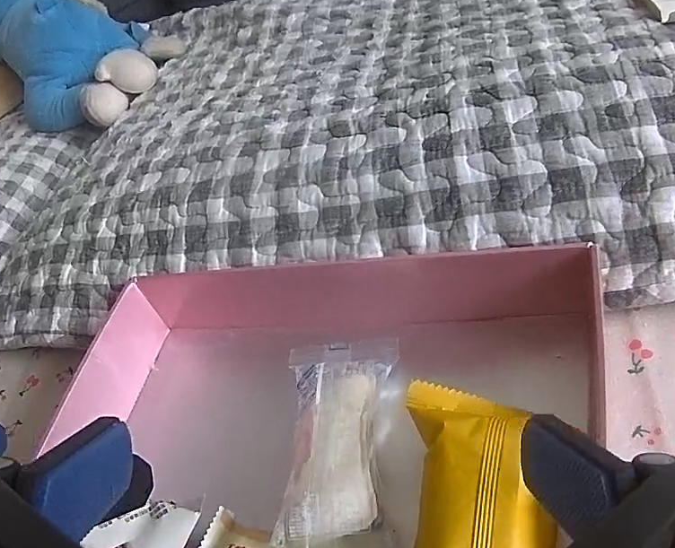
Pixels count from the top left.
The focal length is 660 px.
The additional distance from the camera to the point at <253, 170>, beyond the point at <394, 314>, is 6.9 cm.
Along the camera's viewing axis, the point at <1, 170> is 58.5 cm out.
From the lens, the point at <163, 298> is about 36.9 cm away.
